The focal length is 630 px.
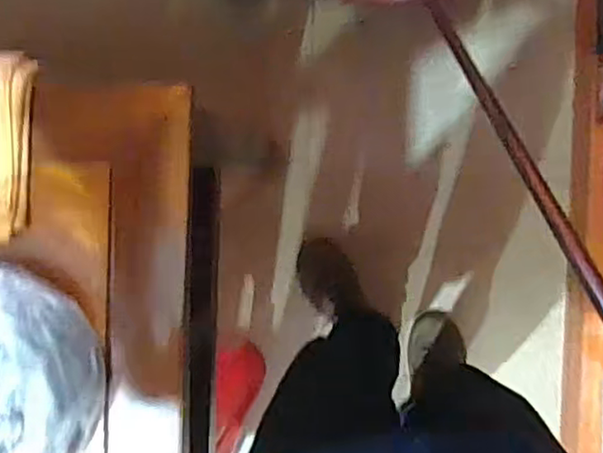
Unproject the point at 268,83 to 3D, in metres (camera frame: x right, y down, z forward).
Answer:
(-0.071, -0.306, 1.324)

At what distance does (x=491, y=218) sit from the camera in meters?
1.298

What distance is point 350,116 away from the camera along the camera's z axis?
132.3 cm

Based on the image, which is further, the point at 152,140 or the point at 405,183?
the point at 405,183

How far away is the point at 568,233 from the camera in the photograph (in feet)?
2.319

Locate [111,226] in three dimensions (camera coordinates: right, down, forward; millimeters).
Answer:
(-170, -1, 554)

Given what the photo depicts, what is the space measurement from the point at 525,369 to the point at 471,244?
25.6 cm

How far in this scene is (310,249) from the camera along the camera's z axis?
1336mm

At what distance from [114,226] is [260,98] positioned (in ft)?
2.701

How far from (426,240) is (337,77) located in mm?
385

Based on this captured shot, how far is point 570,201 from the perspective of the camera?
1.289 meters

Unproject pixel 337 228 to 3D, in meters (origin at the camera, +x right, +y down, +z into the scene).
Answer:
(0.071, 0.000, 1.333)

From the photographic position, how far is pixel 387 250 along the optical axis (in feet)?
4.373

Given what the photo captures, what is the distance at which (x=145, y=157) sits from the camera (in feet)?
1.779

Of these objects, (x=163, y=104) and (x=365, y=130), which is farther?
(x=365, y=130)

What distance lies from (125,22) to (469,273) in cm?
102.7

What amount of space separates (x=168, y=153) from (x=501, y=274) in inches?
36.27

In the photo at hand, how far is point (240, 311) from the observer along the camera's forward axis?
134.4 cm

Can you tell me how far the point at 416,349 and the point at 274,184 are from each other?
43.8 cm

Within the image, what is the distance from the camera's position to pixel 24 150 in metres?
0.546
